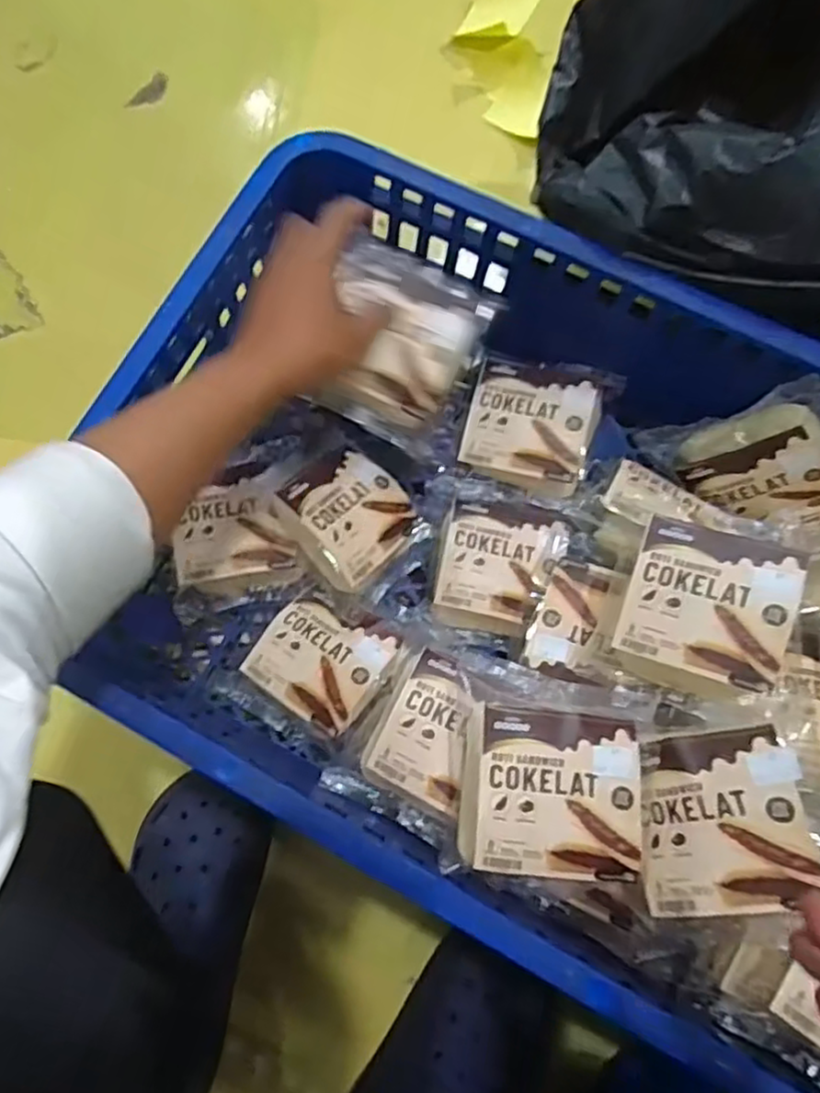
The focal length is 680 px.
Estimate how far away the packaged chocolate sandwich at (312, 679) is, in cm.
49.5
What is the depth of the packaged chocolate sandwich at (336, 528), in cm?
51.8
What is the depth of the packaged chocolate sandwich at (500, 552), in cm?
51.9
